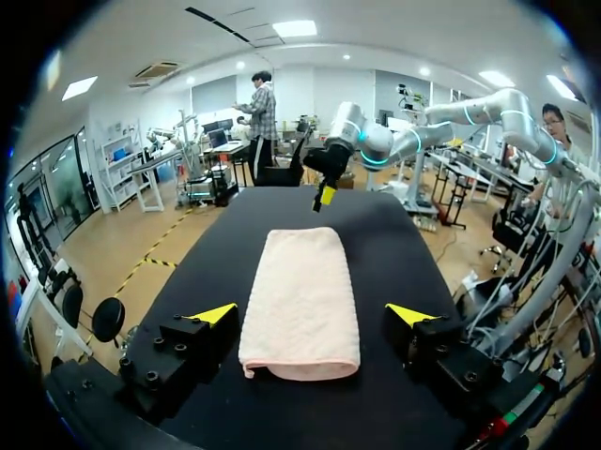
**Question:** depth from camera for point [458, 344]
(in cm) No need to be exact.
**Answer:** 6 centimetres

**Question:** depth from camera for point [424, 182]
(in cm) No need to be exact.
**Answer:** 303 centimetres

**Question:** depth from camera for point [380, 249]
(in cm) No need to be exact.
**Answer:** 50 centimetres

**Question:** depth from camera for point [155, 311]
(in cm) No need to be exact.
**Answer:** 31 centimetres

**Question:** depth from camera for point [289, 122]
(in cm) No need to be exact.
**Answer:** 370 centimetres

**Question:** depth from camera for point [223, 274]
(in cm) No need to be exact.
**Answer:** 42 centimetres

